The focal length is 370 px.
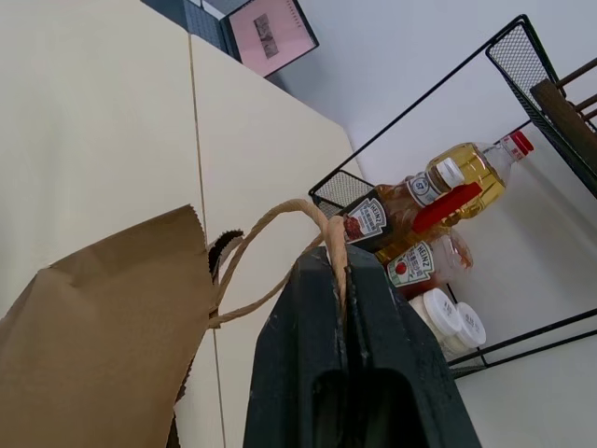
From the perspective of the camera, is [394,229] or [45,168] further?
[394,229]

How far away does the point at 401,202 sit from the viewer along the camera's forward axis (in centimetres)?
46.0

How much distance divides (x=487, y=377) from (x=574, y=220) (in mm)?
241

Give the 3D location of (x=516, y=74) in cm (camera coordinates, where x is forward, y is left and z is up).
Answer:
(39.7, -24.0, 16.4)

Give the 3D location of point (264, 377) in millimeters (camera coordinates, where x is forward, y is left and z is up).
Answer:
(62, 5, -26)

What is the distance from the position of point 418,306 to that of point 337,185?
222 millimetres

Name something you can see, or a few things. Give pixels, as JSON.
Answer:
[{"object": "tan cord handle", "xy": [292, 205]}]

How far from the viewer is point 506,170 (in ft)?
1.507

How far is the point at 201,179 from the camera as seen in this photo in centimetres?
41.6

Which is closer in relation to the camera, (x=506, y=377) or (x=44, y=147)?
(x=44, y=147)

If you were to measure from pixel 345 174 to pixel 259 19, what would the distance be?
694 millimetres

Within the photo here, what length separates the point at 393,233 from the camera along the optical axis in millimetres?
469

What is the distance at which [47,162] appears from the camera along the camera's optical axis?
295 millimetres

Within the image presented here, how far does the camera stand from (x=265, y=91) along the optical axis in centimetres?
66.8

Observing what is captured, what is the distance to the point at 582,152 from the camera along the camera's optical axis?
1.170 feet

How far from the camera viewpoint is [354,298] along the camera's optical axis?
7.0 centimetres

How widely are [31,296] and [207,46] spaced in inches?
20.93

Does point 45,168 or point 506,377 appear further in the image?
point 506,377
